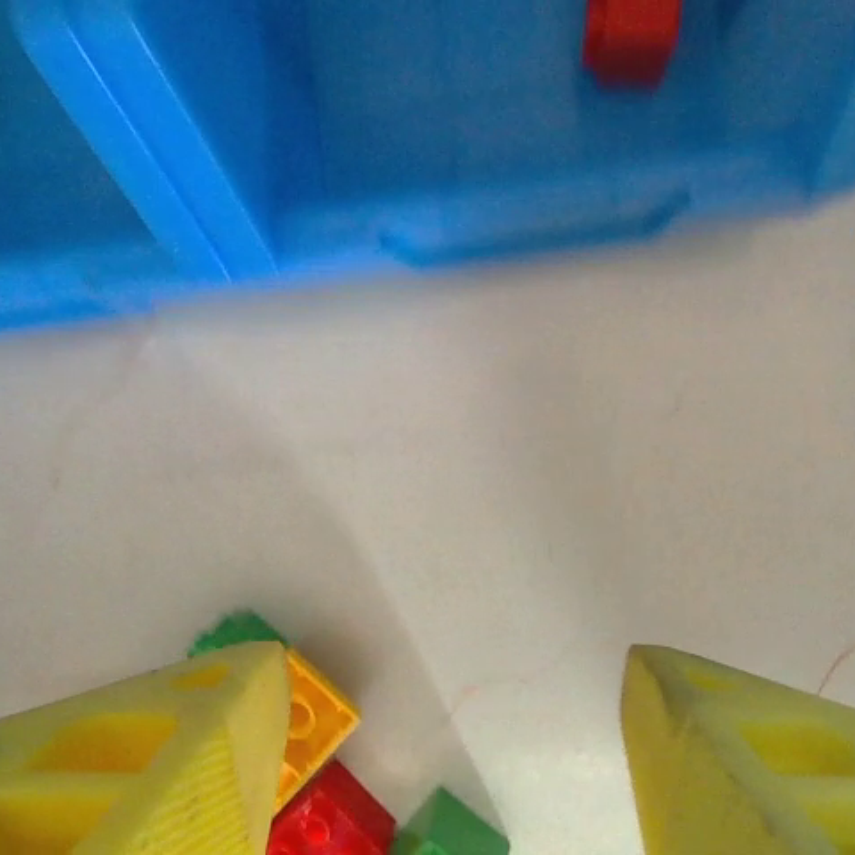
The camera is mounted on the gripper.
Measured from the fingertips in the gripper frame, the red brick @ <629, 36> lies 4.6 cm right, 8.2 cm up and 14.4 cm forward.
